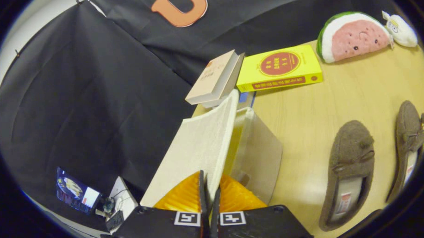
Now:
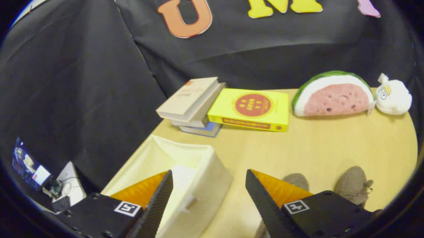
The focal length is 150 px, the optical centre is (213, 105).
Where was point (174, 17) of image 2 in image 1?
[170, 10]
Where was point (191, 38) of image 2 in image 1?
[195, 23]
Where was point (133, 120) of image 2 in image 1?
[168, 119]
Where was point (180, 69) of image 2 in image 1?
[196, 55]
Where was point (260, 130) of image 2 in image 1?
[295, 86]
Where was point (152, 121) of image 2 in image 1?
[185, 113]
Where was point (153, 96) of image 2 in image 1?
[180, 90]
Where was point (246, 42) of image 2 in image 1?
[248, 10]
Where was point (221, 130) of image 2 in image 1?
[256, 98]
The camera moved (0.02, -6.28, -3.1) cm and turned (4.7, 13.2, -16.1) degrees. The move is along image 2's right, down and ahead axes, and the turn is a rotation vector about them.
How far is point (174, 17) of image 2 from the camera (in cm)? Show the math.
Match in image 1: (170, 10)
Lens distortion: too large to triangulate
Estimated depth ≈ 71.5 cm
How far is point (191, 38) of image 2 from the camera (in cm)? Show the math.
Match in image 1: (195, 23)
Lens distortion: too large to triangulate
Estimated depth ≈ 76.3 cm
